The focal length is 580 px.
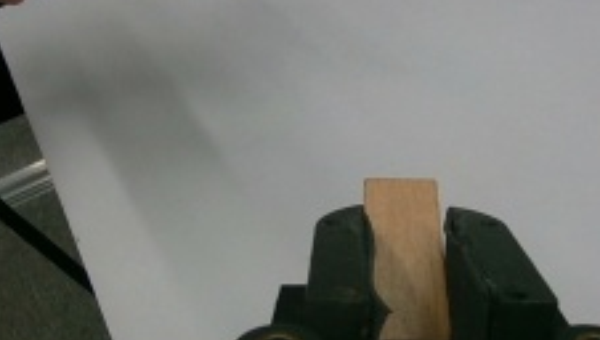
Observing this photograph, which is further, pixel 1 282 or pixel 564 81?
pixel 1 282

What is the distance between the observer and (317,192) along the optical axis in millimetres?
226

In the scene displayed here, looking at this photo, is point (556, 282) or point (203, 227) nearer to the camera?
point (556, 282)

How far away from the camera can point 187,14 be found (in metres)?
0.333

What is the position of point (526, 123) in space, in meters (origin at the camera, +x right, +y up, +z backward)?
(0.093, 0.019, -0.231)

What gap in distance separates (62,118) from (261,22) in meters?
0.110

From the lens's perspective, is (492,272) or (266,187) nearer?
(492,272)

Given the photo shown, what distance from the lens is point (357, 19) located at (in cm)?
30.2

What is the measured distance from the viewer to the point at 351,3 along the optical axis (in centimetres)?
31.3

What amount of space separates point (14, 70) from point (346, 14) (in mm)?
177

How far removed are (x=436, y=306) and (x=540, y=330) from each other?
2.0 centimetres

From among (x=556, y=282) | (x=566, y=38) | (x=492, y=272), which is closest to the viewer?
(x=492, y=272)

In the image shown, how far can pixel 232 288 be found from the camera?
0.202 meters

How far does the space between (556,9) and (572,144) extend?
9.5 centimetres

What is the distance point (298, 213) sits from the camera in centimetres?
22.0

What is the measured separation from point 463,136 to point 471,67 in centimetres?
4.6

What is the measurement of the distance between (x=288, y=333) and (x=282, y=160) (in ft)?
0.572

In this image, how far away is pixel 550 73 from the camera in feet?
0.819

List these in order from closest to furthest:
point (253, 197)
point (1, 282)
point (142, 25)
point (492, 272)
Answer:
point (492, 272), point (253, 197), point (142, 25), point (1, 282)

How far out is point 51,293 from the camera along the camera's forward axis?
1147 mm

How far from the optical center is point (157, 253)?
220 mm

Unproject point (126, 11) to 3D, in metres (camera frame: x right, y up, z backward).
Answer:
(-0.097, 0.089, -0.347)

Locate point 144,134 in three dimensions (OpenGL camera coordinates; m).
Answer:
(-0.069, 0.016, -0.270)
